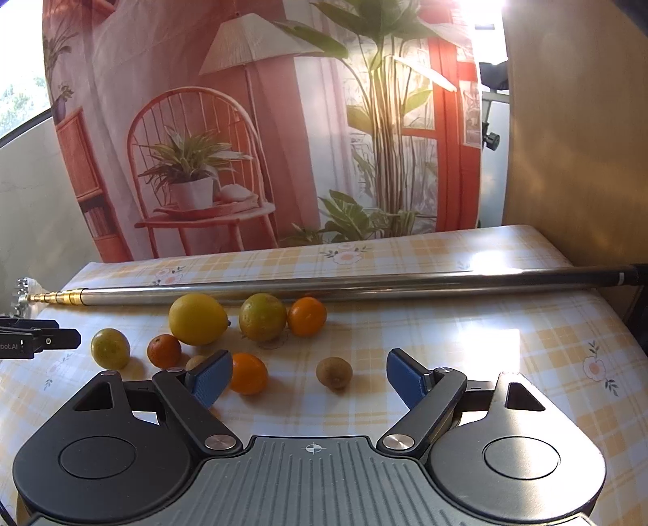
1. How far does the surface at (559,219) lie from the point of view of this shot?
Somewhere near 38 cm.
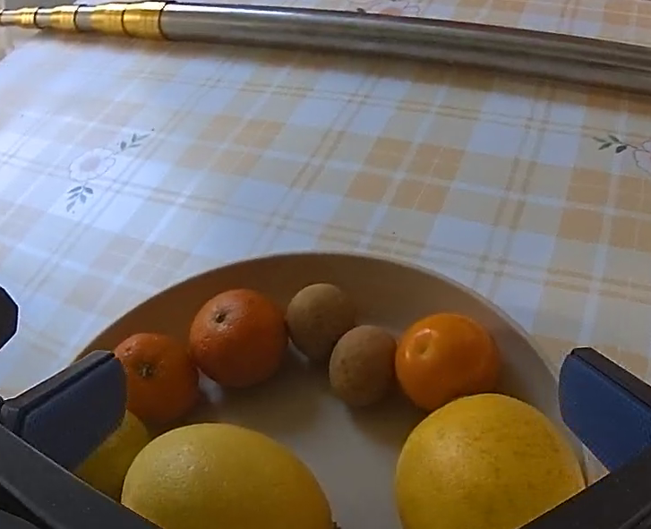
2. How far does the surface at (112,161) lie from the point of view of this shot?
Somewhere near 39 cm.
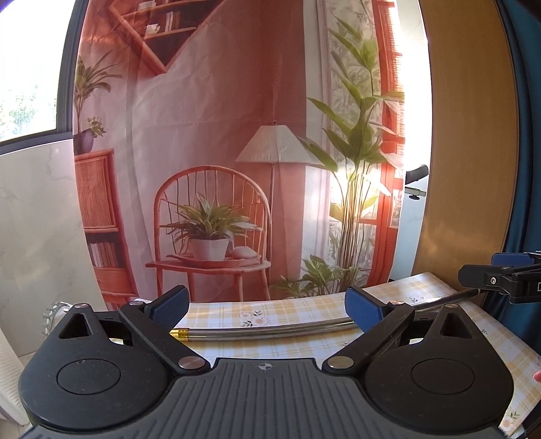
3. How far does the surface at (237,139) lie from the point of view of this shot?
Somewhere near 77 cm.
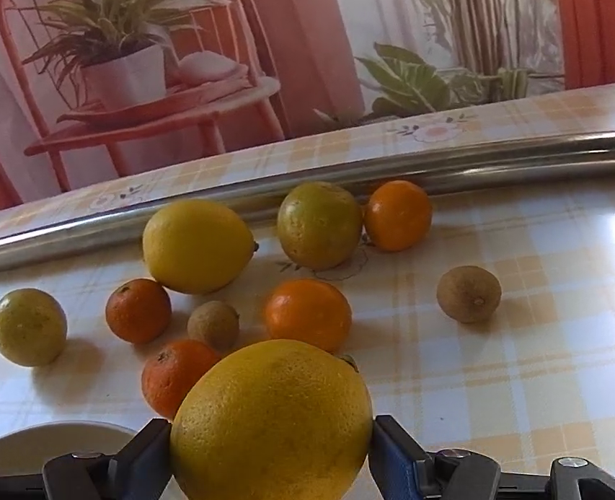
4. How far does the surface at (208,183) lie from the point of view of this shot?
Somewhere near 44 cm.
